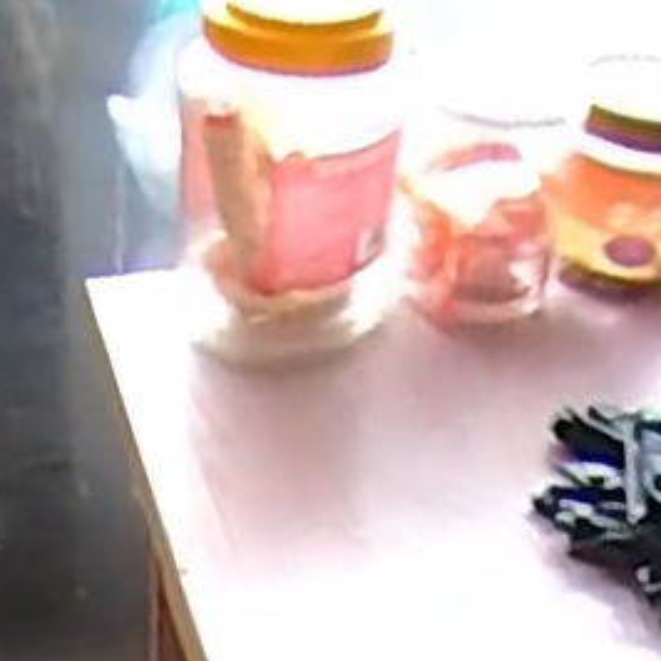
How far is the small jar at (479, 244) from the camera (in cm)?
68.8
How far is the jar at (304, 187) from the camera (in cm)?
63.3
